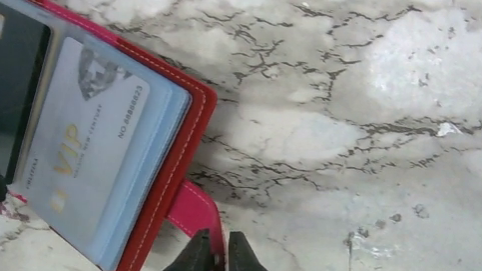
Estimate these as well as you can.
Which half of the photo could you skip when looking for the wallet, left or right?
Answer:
right
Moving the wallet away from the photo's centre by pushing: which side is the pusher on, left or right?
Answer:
right
